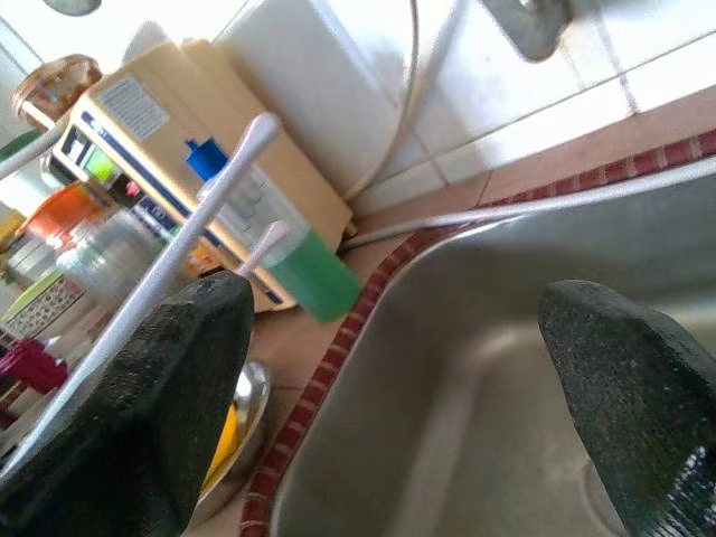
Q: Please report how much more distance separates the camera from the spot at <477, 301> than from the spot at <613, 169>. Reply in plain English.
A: Depth difference is 4.7 inches.
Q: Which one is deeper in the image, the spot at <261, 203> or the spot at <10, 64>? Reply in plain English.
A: Looks like the spot at <10, 64>.
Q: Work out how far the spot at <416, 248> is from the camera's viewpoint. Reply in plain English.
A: 17.4 inches from the camera.
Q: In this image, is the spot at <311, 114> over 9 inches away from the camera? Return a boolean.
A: true
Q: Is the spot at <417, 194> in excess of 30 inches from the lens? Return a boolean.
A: false
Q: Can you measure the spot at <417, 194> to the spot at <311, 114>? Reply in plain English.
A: Around 5.9 inches, point to point.
